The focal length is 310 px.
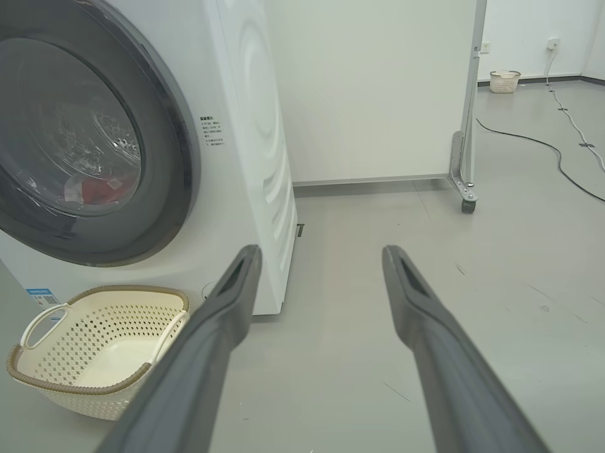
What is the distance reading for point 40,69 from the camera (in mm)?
459

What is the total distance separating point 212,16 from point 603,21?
2.639 m

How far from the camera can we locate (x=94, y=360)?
2.097 feet

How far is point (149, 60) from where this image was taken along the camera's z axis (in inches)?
16.58

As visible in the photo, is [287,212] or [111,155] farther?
[287,212]

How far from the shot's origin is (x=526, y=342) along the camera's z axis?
538 millimetres

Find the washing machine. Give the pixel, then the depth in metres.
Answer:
(246, 125), 0.538 metres

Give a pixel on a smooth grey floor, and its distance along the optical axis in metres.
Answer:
(536, 282), 0.662 metres

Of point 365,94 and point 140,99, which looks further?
point 365,94

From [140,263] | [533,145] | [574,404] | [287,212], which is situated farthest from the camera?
[533,145]

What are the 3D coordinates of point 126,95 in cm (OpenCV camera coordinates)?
(-24.9, -18.4, 44.8)

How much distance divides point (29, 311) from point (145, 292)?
1.674ft

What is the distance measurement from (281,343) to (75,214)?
1.527ft

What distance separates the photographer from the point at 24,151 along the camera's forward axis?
537 mm

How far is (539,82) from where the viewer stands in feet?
6.933

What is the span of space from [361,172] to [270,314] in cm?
60.2

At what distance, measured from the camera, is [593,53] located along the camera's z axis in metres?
1.928

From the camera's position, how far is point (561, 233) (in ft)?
2.610

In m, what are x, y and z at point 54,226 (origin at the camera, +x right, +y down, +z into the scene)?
(-0.453, 0.000, 0.560)
